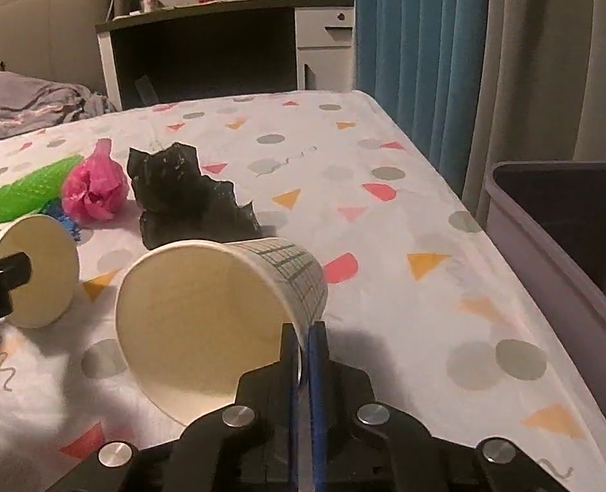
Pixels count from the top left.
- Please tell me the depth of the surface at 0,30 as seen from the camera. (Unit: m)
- roughly 1.260 m
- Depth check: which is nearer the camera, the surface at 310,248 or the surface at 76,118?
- the surface at 310,248
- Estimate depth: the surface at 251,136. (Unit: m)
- roughly 0.454 m
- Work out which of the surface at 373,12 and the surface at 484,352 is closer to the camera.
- the surface at 484,352
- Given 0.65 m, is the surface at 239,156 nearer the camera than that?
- yes
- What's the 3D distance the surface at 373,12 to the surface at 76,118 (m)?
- roughly 1.034 m
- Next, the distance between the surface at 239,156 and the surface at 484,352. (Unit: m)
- roughly 0.309 m
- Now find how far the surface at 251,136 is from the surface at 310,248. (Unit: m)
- roughly 0.232 m
